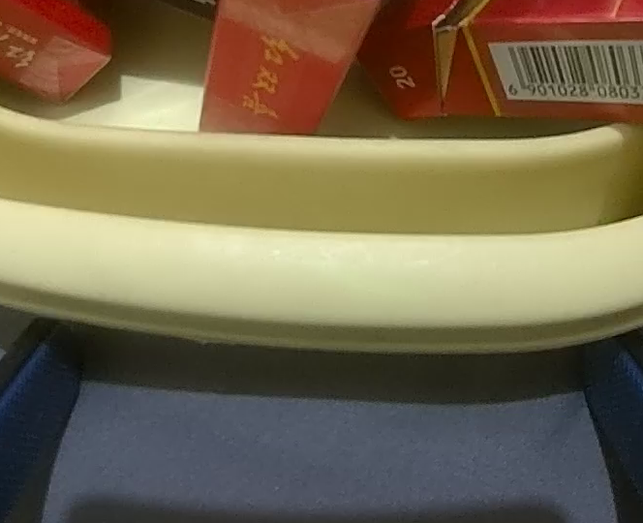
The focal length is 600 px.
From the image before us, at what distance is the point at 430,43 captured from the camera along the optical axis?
10.4 centimetres

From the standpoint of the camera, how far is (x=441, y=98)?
0.362 feet

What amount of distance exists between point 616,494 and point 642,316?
46 millimetres

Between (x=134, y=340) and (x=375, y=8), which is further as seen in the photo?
(x=134, y=340)

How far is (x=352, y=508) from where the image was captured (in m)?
0.100

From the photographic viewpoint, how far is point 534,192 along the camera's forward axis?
9.1 centimetres

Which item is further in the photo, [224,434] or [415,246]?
[224,434]

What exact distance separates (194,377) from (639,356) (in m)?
0.082

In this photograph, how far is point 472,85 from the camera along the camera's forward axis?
10.4 centimetres

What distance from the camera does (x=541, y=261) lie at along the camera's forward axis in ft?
0.237

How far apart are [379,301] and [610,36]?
0.180 ft

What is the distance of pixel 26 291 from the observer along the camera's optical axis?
7.5 cm

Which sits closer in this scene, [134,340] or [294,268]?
[294,268]

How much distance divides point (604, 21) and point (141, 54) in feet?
0.336

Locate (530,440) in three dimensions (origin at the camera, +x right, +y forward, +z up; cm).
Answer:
(3.9, 10.6, -3.5)

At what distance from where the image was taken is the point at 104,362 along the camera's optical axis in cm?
11.0

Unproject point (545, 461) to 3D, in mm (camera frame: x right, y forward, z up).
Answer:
(42, 104, -40)

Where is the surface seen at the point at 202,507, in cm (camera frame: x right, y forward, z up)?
(-2.1, 9.9, -4.5)

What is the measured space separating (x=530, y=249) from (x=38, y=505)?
9.6cm

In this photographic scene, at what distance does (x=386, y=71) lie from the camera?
0.115 metres
